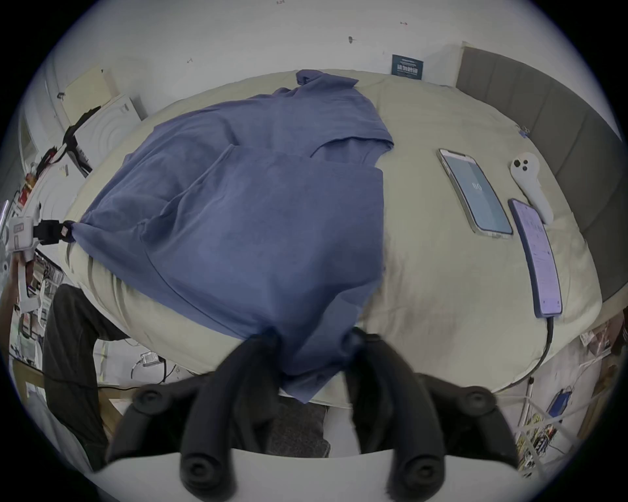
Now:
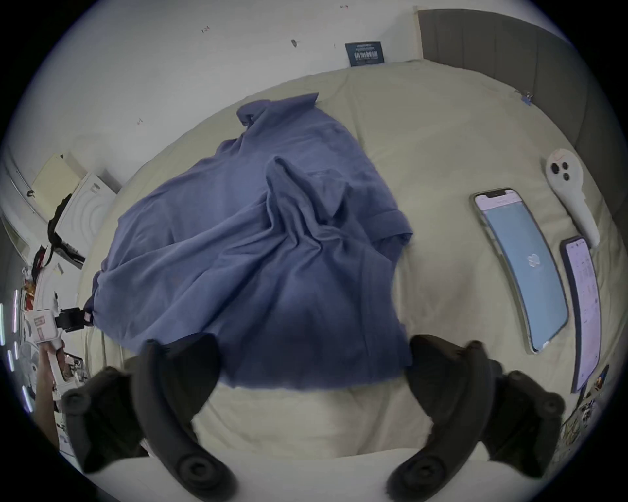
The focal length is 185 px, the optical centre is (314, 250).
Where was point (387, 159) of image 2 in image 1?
[391, 121]
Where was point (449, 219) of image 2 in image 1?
[419, 150]
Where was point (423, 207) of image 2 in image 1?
[405, 142]
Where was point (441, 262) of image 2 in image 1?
[410, 162]
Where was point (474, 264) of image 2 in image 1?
[431, 170]
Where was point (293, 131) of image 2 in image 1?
[335, 95]
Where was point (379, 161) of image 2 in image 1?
[385, 120]
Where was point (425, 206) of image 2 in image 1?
[406, 142]
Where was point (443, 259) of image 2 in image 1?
[411, 161]
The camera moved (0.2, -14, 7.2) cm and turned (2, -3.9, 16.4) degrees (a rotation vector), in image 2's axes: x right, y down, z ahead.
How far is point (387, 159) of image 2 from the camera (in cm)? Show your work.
Match in image 1: (391, 121)
Lens distortion: too large to triangulate
Depth ≈ 16.8 cm
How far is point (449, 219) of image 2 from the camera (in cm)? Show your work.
Match in image 1: (419, 150)
Lens distortion: too large to triangulate
Depth ≈ 12.5 cm
